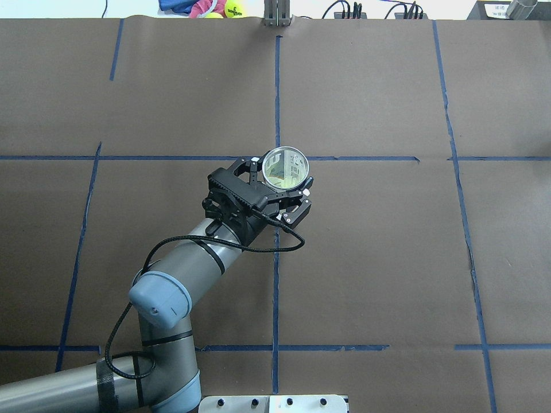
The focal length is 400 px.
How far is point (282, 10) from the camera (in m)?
0.990
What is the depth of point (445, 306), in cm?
78.8
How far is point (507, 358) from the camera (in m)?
0.755
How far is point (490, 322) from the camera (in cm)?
77.6
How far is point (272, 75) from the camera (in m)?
0.977
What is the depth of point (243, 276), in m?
0.804
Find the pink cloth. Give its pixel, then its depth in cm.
(200, 8), 116.1 cm
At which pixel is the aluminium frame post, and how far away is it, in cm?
(276, 12), 99.2 cm
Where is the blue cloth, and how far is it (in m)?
(179, 7), 1.170 m
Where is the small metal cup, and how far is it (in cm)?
(517, 10), 107.7 cm
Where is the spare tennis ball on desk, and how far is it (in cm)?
(233, 10), 112.1 cm
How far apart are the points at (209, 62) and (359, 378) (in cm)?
78.2
